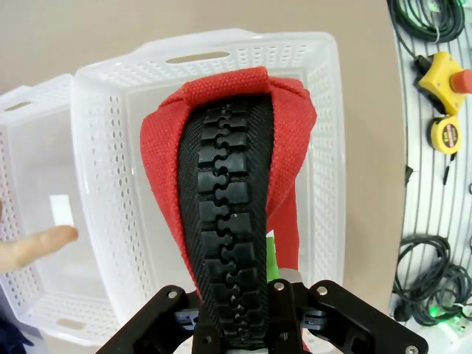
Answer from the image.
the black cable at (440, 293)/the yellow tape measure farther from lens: The black cable.
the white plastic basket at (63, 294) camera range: 0.317 m.
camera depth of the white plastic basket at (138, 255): 0.274 m.
